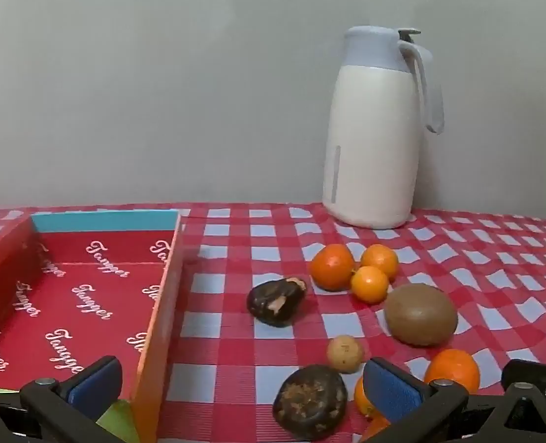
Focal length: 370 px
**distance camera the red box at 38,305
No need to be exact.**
27 cm.

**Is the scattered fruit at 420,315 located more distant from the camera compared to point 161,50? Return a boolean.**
False

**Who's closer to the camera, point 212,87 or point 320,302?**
Point 320,302.

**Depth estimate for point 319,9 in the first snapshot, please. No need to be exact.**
50 cm.

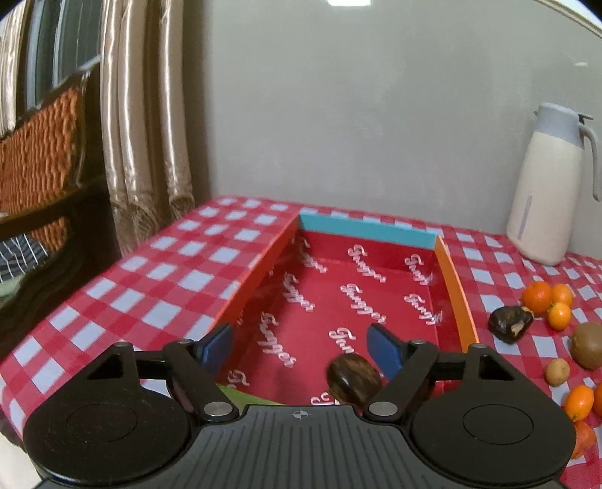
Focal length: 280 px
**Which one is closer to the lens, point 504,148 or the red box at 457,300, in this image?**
The red box at 457,300.

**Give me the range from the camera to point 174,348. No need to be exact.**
9 cm.

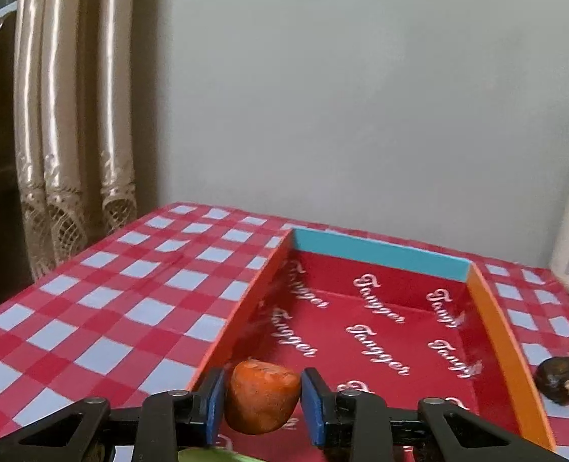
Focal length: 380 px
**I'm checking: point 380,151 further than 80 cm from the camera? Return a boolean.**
False

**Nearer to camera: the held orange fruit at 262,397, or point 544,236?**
The held orange fruit at 262,397.

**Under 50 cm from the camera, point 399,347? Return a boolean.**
True

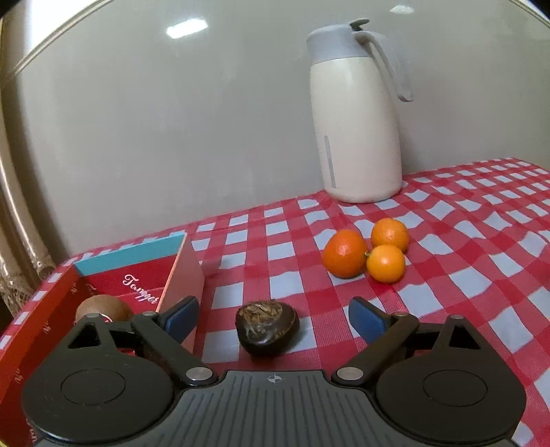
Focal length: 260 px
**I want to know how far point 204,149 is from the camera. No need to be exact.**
44 cm.

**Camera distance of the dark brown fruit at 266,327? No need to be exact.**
16 cm.

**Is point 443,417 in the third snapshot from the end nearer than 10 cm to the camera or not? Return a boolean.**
True

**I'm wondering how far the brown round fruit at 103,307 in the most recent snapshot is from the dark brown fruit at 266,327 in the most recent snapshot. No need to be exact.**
13 cm.

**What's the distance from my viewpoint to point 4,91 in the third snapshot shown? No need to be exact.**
52 cm.

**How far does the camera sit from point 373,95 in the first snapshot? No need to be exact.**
42 cm.

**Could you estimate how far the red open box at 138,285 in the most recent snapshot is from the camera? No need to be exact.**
26 cm.

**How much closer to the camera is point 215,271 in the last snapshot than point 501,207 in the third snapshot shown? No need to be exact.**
22 cm.

